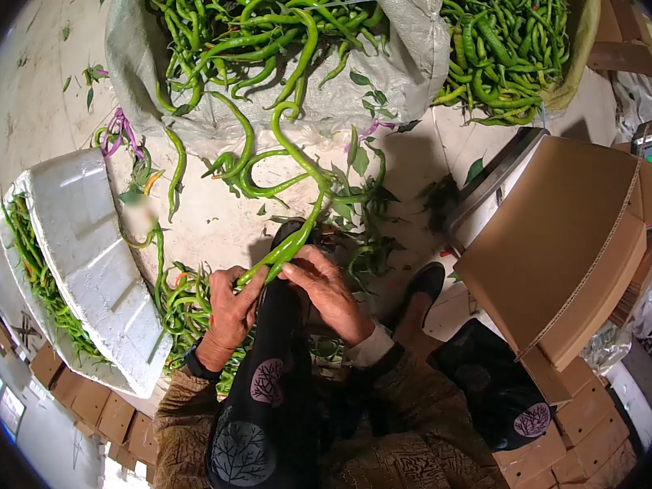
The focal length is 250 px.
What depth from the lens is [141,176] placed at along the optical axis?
16.68 inches

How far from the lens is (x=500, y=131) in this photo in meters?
0.415

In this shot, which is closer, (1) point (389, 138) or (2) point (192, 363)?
(2) point (192, 363)

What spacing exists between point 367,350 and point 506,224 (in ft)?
1.047

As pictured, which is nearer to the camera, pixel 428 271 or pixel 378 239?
pixel 378 239

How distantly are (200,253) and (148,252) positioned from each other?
0.513ft

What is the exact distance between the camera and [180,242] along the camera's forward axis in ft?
1.638

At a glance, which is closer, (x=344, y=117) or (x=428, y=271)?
(x=344, y=117)

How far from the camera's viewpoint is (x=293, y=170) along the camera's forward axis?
444 mm

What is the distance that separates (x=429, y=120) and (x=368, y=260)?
307 mm

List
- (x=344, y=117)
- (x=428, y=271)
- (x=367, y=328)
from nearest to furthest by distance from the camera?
(x=367, y=328) < (x=344, y=117) < (x=428, y=271)

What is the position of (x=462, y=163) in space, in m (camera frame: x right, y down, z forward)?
(0.284, -0.166, 0.446)

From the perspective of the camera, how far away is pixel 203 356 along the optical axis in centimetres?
34.2

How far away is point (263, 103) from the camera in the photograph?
0.386 metres

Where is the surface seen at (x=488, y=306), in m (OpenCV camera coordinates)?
(0.249, 0.100, 0.320)

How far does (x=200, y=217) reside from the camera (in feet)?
1.575

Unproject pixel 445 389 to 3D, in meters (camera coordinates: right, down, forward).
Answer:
(0.156, 0.197, 0.268)

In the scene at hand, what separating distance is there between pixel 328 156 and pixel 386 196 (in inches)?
5.39

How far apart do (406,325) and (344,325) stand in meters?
0.277

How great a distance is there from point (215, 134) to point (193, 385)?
1.426 ft

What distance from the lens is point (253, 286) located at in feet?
1.131

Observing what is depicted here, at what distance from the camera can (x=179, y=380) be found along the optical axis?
1.042 feet

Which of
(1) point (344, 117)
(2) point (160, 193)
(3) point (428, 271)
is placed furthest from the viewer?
(3) point (428, 271)
